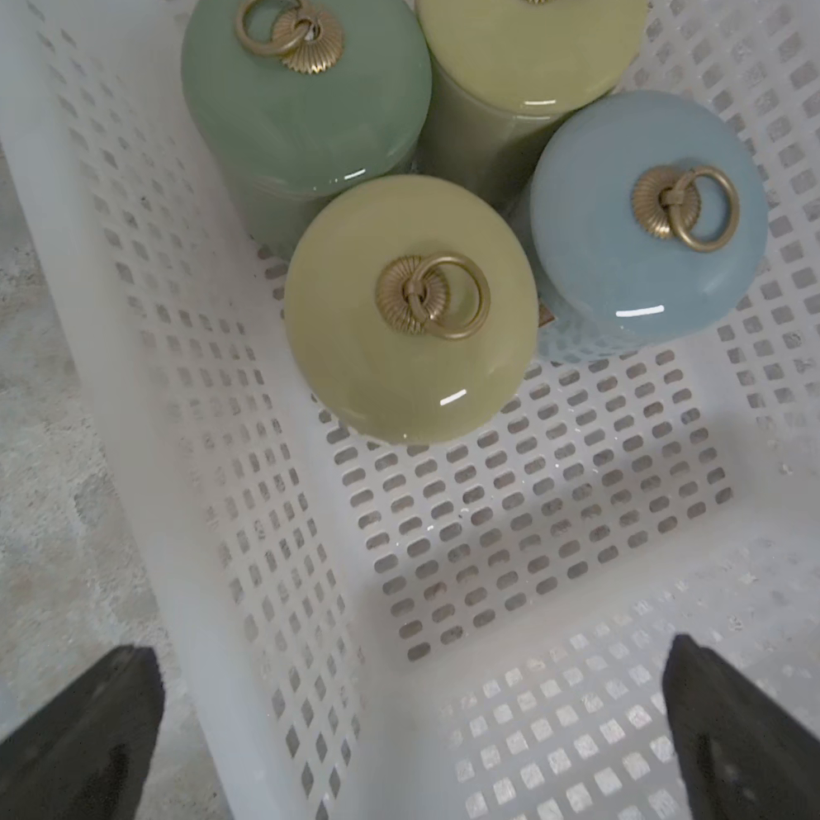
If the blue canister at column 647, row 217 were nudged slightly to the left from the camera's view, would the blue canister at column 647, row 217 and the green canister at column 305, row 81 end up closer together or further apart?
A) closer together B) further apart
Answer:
A
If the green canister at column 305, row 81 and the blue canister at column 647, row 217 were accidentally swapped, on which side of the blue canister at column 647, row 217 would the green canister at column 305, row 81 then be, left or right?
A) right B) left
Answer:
A
